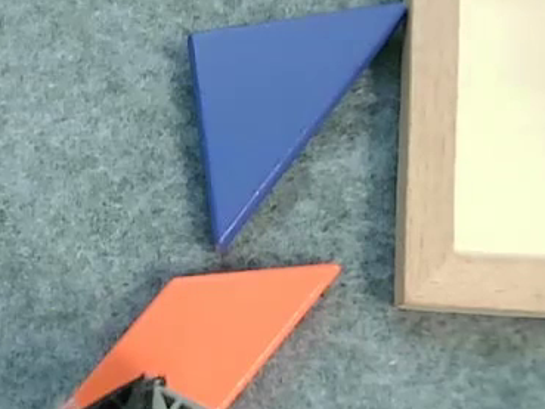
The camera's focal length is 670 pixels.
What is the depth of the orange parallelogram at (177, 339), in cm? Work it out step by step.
Physical span ≈ 2.5 cm
Edges: (144, 311), (239, 392)
Span in pixels = √((239 − 144)² + (392 − 311)²) = 125 px
Distance from the camera = focal length × physical span ÷ span in pixels = 670 × 2.5 ÷ 125 = 13.4 cm
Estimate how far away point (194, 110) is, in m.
0.149
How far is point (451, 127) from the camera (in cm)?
13.5
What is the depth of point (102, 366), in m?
0.133
